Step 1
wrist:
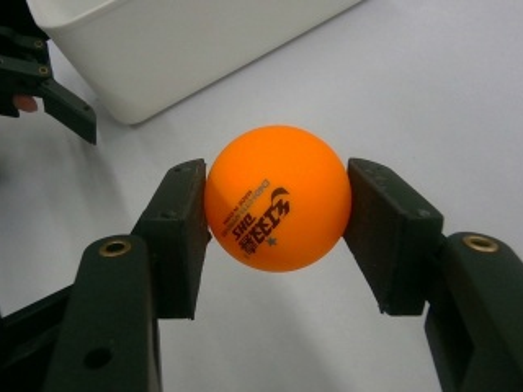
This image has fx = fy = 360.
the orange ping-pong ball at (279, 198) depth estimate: 9 centimetres
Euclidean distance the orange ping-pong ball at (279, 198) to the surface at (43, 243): 22 centimetres
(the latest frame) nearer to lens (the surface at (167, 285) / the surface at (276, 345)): the surface at (167, 285)
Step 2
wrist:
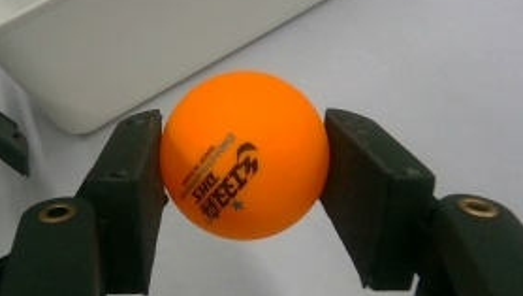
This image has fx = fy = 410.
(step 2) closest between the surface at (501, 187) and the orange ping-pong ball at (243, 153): the orange ping-pong ball at (243, 153)
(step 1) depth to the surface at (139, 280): 6 centimetres
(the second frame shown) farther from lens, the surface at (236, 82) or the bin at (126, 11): the bin at (126, 11)
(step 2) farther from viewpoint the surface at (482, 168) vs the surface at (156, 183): the surface at (482, 168)
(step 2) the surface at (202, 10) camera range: 23 centimetres
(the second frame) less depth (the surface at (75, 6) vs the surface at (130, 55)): the surface at (75, 6)
